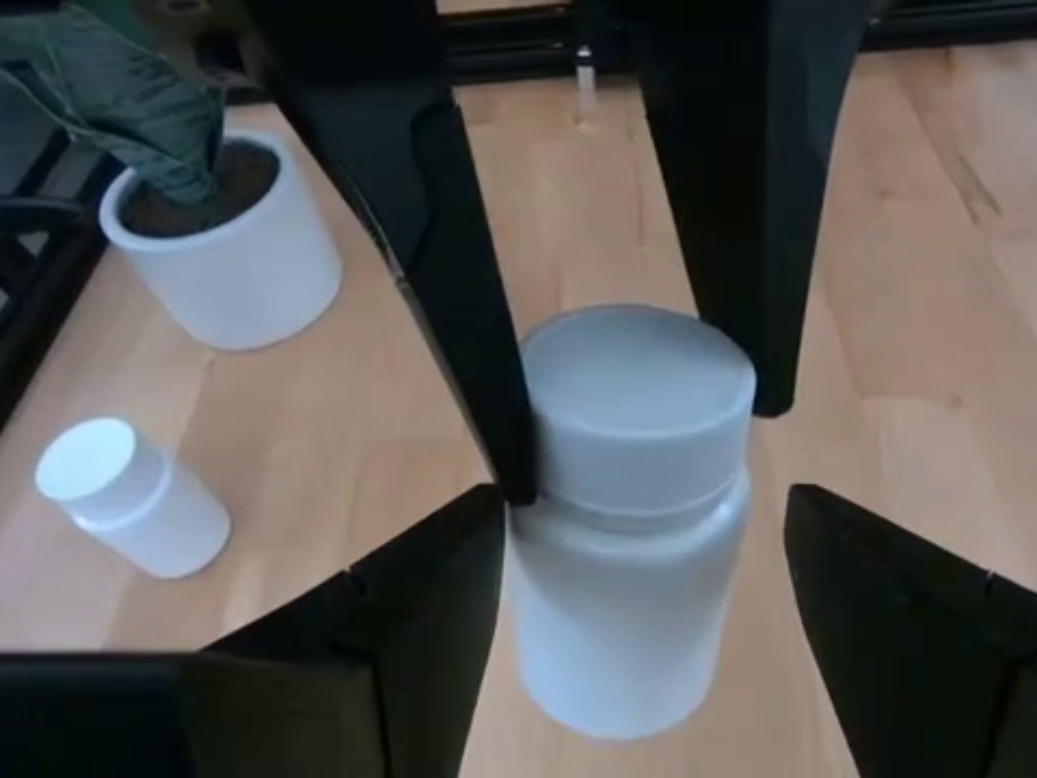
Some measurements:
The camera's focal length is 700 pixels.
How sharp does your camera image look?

Slightly soft and blurry.

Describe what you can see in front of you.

A white bottle with a white lid is between black gripper fingers, above a light wood surface. To the left, a similar white bottle sits on the surface, with a leafy plant in a white pot behind it. Dark framing runs along the back and left edges of the surface.

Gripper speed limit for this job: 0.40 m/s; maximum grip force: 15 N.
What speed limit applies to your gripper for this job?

The gripper speed limit is 0.40 m/s.

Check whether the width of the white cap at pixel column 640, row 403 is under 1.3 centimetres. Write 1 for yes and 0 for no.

0

